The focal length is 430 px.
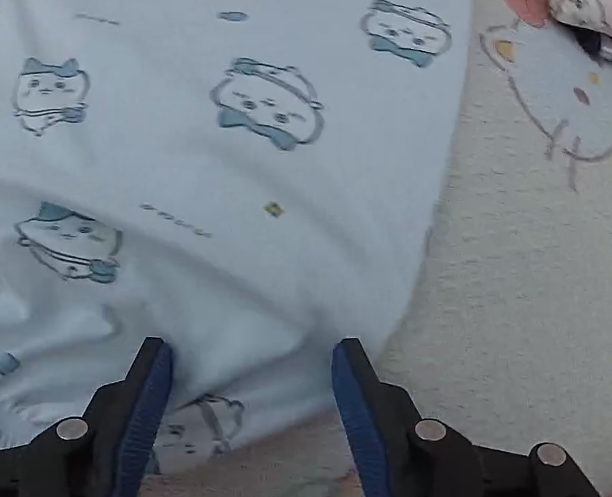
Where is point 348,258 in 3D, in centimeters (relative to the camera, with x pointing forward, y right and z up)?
(16.2, 1.6, -0.4)

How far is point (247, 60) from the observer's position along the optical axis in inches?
7.18

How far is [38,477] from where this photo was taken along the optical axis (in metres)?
0.056

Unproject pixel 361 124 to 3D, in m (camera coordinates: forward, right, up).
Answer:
(0.181, 0.025, 0.054)

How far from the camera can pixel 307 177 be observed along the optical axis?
168 millimetres

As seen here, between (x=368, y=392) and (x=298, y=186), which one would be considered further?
(x=298, y=186)

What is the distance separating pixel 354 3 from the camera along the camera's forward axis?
20.3cm

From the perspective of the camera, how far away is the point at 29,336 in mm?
129

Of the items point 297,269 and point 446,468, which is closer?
point 446,468

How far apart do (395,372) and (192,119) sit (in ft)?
0.429

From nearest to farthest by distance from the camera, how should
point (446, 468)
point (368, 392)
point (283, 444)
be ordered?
point (446, 468) < point (368, 392) < point (283, 444)

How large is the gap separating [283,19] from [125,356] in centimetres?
17.3

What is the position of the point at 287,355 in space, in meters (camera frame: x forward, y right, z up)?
(0.143, -0.006, -0.037)

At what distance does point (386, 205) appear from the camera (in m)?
0.171

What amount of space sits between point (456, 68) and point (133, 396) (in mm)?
207

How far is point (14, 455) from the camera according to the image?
63 millimetres

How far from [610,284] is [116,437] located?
0.222 meters

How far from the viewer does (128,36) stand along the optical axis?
17.8 centimetres

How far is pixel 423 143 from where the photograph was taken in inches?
7.20

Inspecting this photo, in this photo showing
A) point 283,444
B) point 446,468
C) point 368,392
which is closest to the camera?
point 446,468

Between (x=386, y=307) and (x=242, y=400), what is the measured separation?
0.064 metres

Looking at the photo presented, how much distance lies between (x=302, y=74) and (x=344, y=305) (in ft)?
0.345

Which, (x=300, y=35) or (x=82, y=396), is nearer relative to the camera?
(x=82, y=396)
